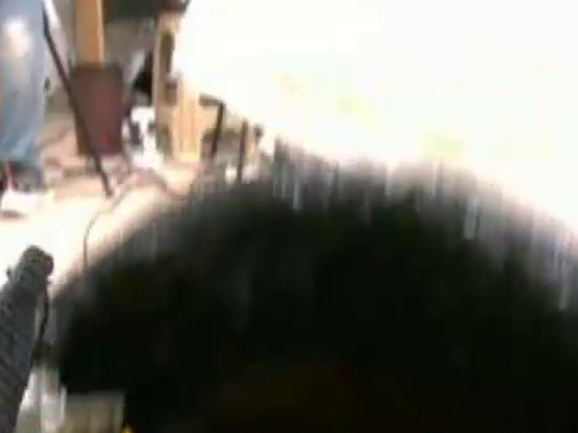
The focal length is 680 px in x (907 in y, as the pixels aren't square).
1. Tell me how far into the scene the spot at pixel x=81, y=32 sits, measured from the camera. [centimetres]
260
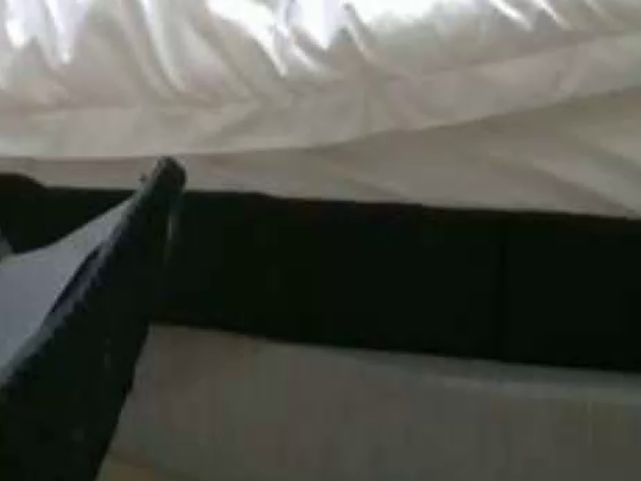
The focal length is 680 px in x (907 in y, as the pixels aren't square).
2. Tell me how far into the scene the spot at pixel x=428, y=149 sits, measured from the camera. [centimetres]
66
